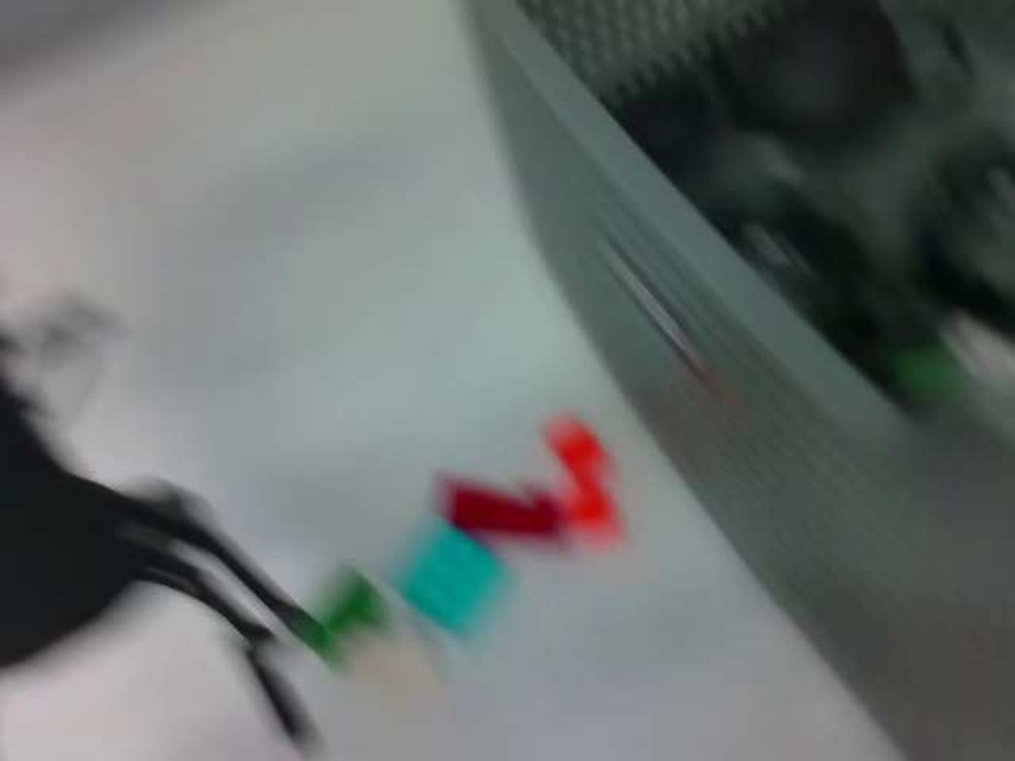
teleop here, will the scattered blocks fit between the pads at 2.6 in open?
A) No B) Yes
B)
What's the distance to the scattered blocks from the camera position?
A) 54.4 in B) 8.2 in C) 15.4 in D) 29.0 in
C)
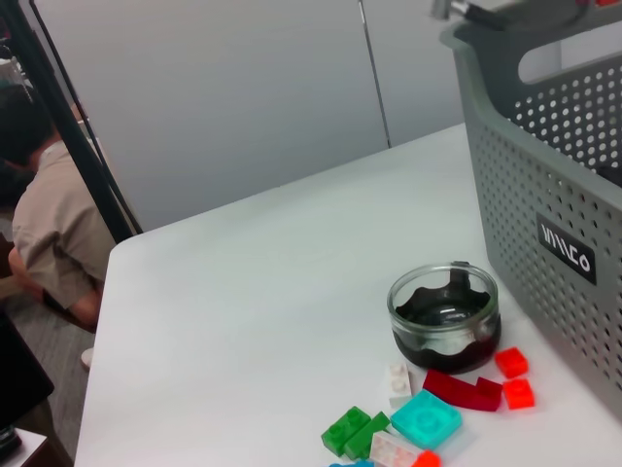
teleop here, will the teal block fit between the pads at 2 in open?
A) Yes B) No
A)
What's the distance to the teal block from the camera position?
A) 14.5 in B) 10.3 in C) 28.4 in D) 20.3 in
A)
